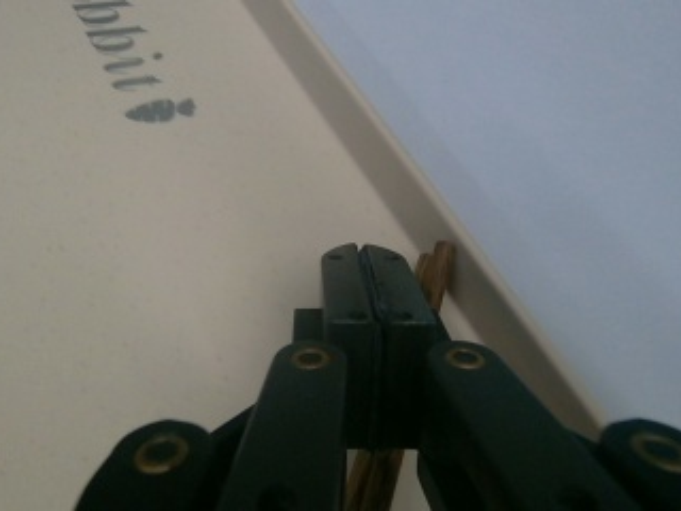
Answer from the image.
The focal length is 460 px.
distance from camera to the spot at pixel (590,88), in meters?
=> 0.145 meters
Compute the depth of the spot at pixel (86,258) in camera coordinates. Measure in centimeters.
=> 11.7 centimeters
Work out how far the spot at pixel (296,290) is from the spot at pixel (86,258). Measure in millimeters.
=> 56 millimeters
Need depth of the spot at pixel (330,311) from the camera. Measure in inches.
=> 3.1 inches
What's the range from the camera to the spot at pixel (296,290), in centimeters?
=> 11.5 centimeters
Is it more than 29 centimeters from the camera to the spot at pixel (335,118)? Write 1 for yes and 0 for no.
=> 0
